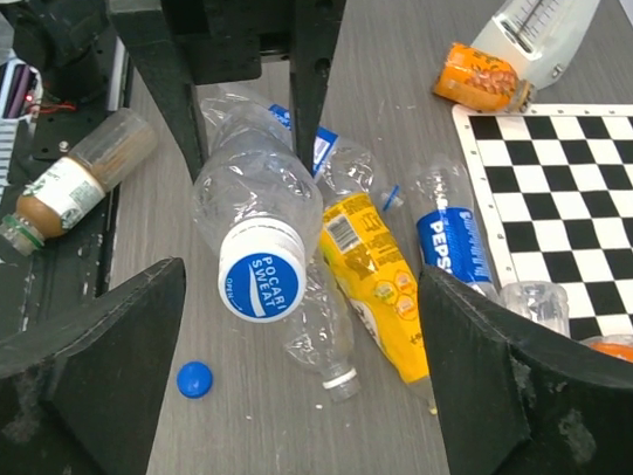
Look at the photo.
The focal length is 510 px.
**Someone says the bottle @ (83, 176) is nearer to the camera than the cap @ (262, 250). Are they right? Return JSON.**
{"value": "no"}

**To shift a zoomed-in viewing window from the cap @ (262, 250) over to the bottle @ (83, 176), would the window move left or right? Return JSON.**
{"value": "left"}

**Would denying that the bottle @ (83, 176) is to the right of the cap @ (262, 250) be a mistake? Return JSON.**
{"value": "no"}

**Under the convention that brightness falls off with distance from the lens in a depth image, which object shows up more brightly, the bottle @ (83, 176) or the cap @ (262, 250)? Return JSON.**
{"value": "the cap"}

